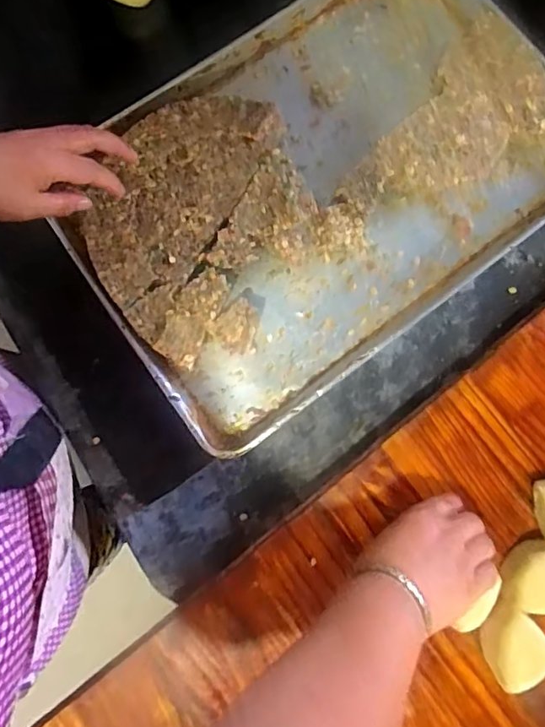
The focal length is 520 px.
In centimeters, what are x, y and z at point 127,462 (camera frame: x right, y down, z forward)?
(-16.4, 10.5, 61.7)

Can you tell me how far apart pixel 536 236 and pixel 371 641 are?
500 mm

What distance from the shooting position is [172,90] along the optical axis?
58.7 centimetres

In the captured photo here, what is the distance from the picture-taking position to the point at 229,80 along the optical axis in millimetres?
623

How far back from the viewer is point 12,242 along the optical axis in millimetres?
785

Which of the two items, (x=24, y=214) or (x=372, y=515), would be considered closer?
(x=24, y=214)

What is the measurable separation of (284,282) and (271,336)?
6.7 cm

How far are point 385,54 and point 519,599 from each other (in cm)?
63.4

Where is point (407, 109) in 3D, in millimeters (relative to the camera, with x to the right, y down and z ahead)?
(170, -317, 598)

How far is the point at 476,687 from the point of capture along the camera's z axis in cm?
56.8

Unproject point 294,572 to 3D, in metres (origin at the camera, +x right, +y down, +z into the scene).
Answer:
(0.022, 0.197, 0.551)

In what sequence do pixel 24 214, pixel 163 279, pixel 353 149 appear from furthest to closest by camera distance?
1. pixel 353 149
2. pixel 163 279
3. pixel 24 214

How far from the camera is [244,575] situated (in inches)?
22.11

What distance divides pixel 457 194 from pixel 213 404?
1.294 ft

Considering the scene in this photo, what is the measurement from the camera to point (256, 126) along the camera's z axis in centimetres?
56.5

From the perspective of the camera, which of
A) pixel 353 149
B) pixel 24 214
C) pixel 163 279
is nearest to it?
pixel 24 214

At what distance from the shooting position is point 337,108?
2.032 feet

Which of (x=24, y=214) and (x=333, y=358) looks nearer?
(x=24, y=214)

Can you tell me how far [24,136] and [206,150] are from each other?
0.210 meters

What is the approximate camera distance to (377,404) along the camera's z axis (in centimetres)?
62.4

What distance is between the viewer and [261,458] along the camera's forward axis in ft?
2.047

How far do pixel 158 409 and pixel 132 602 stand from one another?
594 millimetres

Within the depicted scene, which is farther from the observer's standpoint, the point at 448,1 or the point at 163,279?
the point at 448,1
